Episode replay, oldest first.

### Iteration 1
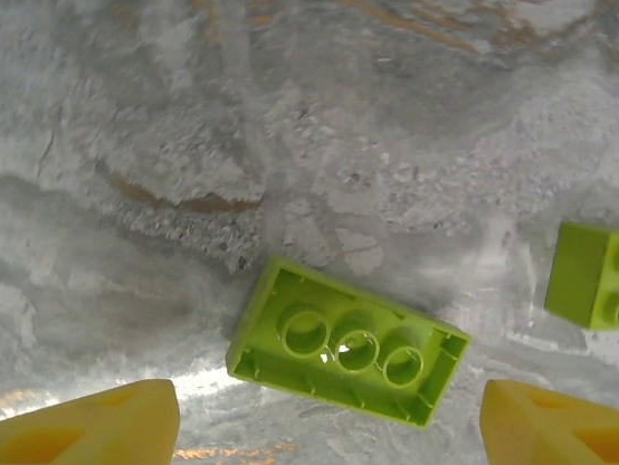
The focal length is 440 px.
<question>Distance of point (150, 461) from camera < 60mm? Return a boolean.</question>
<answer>false</answer>

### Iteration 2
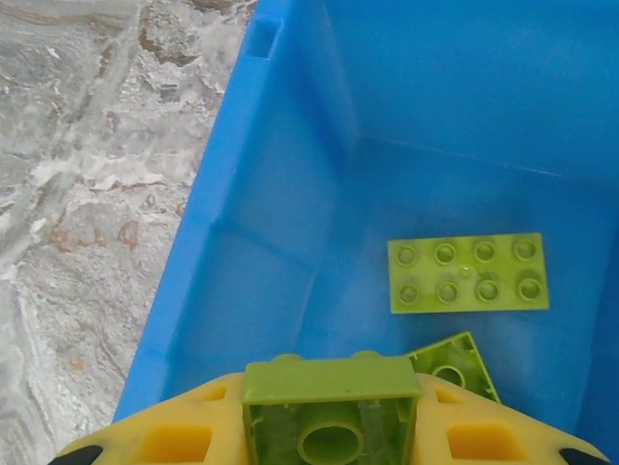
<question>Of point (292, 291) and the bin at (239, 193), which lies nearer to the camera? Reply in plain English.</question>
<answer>Comparing point (292, 291) and the bin at (239, 193), the smaller distance from the camera belongs to the bin at (239, 193).</answer>
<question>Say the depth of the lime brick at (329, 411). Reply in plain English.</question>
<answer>The camera depth at the lime brick at (329, 411) is 69mm.</answer>
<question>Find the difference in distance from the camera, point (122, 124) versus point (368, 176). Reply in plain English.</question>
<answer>Compared with point (368, 176), point (122, 124) is farther from the lens by 47mm.</answer>
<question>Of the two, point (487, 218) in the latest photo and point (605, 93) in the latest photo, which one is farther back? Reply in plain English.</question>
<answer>Of point (487, 218) in the latest photo and point (605, 93) in the latest photo, the one sitting further away is point (487, 218) in the latest photo.</answer>
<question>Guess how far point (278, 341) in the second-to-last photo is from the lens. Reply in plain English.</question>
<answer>The estimated depth of point (278, 341) in the second-to-last photo from the camera is 117mm.</answer>
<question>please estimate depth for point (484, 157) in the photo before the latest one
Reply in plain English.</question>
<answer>The distance between the lens and point (484, 157) in the photo before the latest one is 132mm.</answer>
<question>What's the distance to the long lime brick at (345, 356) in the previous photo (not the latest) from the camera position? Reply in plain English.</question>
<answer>From where the picture was taken, the long lime brick at (345, 356) in the previous photo (not the latest) is about 122mm away.</answer>
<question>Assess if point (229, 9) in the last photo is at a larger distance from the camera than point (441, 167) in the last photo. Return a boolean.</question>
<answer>true</answer>
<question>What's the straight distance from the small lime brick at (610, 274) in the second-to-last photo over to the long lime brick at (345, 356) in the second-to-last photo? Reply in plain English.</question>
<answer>In the real scene, the small lime brick at (610, 274) in the second-to-last photo and the long lime brick at (345, 356) in the second-to-last photo are separated by 85mm, point to point.</answer>
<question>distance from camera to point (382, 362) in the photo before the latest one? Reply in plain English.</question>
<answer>The camera sees point (382, 362) in the photo before the latest one at a depth of 122mm.</answer>
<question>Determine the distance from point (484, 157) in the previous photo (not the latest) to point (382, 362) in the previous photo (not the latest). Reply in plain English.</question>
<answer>As the crow flies, point (484, 157) in the previous photo (not the latest) to point (382, 362) in the previous photo (not the latest) is 68mm.</answer>
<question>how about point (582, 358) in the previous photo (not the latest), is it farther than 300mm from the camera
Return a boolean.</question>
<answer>false</answer>
